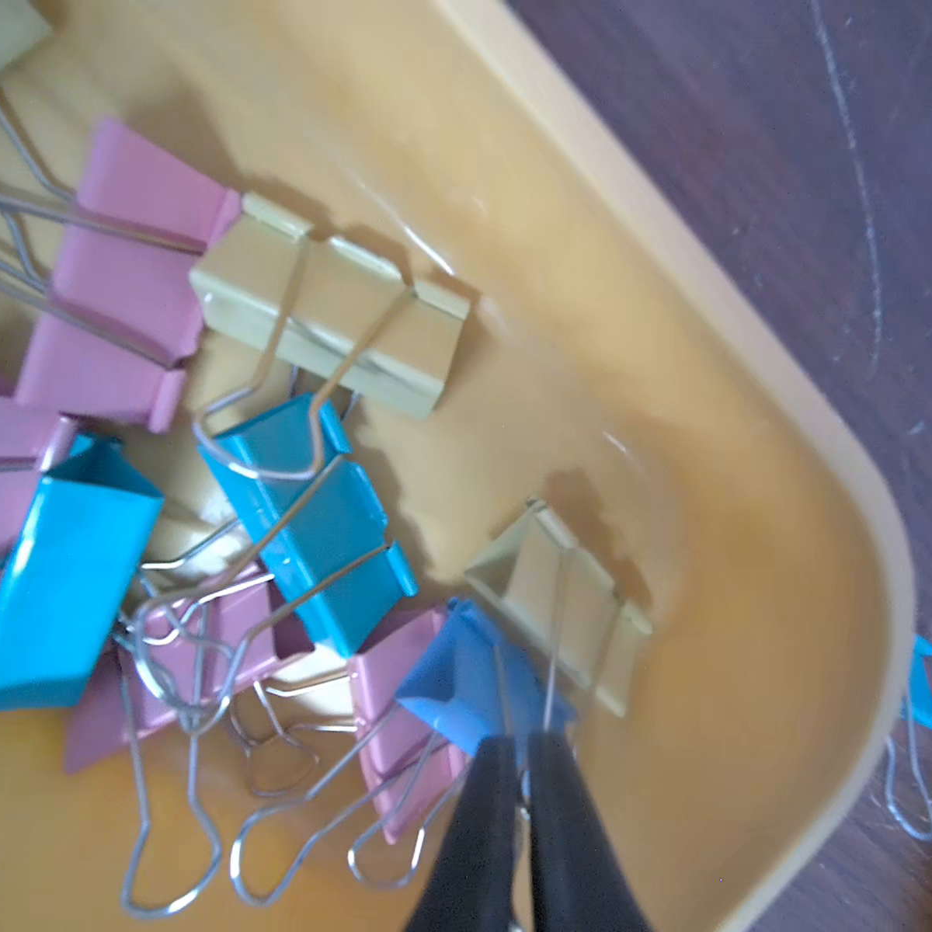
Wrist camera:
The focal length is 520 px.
Which way, left or right, should the robot turn its wrist to bring the teal binder clip @ (96, 506) to the middle of the picture? Answer in JSON.
Answer: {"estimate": "left"}
If the photo were rotated 360 degrees, which side would the teal binder clip @ (96, 506) end up on, left or right? Answer in JSON.
Answer: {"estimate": "left"}
Turn the image a quarter turn anticlockwise: which of the pink clip @ (116, 279) or the teal binder clip @ (96, 506) is then nearer the right-hand edge? Answer in JSON.
Answer: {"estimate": "the teal binder clip"}
